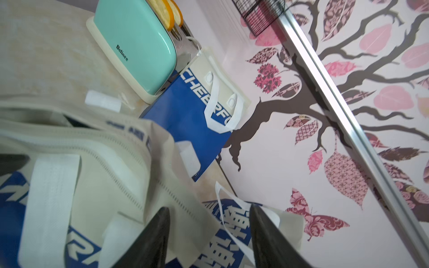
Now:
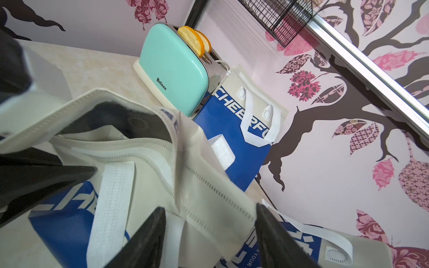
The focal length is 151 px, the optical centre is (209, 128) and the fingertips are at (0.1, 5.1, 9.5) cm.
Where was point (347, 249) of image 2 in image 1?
[276, 222]
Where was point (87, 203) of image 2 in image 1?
[19, 195]
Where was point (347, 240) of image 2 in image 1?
[277, 215]
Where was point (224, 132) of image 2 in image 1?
[188, 117]
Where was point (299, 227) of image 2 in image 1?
[243, 205]
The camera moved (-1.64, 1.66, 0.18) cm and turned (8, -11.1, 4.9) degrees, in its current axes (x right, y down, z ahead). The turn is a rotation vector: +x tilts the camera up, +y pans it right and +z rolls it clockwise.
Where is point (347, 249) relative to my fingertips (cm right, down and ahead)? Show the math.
Match in image 1: (276, 222)
Lens distortion: small, but non-square pixels can throw off triangulation
Estimated depth: about 21.8 cm
Right of the camera: about 20.1 cm
Down from the camera: about 16.3 cm
From the fingertips = (right, down, depth) - fingertips = (20.1, 16.3, 21.8) - (0.1, 5.1, 9.5) = (20.0, 11.2, 12.3) cm
Would the fingertips close on that exact spot? no
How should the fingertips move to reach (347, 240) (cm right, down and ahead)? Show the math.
Match in image 1: (277, 215)
Lens distortion: small, but non-square pixels can throw off triangulation
Estimated depth: about 22.6 cm
Right of the camera: about 20.8 cm
Down from the camera: about 15.7 cm
From the fingertips = (right, down, depth) - fingertips = (20.8, 15.7, 22.6) - (0.1, 5.1, 9.5) = (20.7, 10.6, 13.1) cm
Would the fingertips close on that exact spot? no
